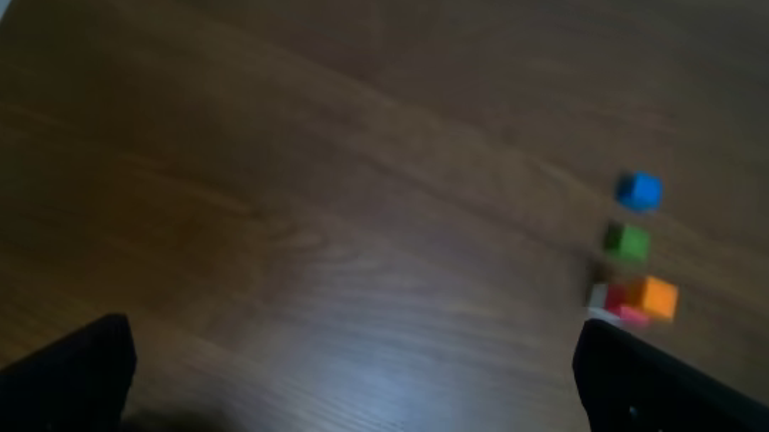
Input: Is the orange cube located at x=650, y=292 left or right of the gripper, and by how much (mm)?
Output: 228 mm right
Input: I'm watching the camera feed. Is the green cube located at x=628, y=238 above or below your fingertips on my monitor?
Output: Above
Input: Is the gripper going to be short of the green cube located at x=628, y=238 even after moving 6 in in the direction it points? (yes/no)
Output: Yes
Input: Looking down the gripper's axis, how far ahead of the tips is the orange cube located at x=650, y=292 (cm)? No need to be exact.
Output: Around 23 cm
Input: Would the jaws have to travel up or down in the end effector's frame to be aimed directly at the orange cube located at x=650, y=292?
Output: Down
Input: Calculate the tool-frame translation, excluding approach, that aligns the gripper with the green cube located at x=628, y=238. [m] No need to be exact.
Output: 0.25 m right / 0.17 m down
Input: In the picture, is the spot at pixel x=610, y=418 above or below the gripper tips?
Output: Below
